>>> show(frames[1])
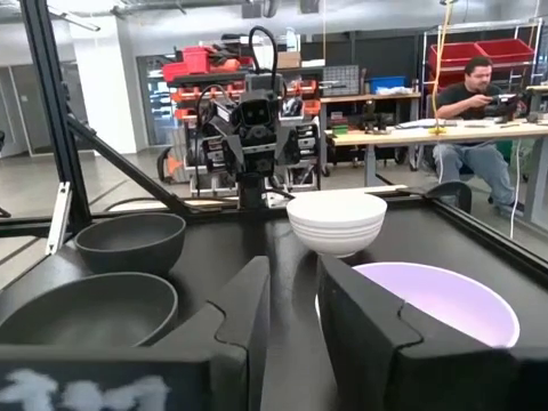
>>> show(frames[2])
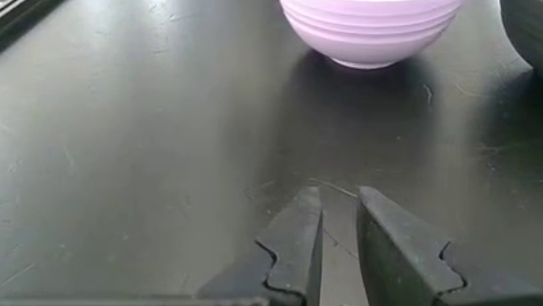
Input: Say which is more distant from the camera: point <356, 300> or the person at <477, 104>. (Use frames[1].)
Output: the person at <477, 104>
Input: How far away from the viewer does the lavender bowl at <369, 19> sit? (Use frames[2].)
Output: ~0.8 feet
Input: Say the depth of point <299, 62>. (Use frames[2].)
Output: ~1.2 feet
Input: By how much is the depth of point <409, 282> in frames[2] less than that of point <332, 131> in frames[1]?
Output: 8.3 feet
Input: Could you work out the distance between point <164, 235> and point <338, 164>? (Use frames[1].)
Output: ~12.6 feet
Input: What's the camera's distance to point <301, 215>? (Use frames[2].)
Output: ~0.3 feet
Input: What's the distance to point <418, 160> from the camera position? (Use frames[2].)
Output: ~0.9 feet
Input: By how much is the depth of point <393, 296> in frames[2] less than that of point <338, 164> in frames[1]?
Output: 13.7 feet
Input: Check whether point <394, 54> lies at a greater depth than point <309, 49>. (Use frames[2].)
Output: nope
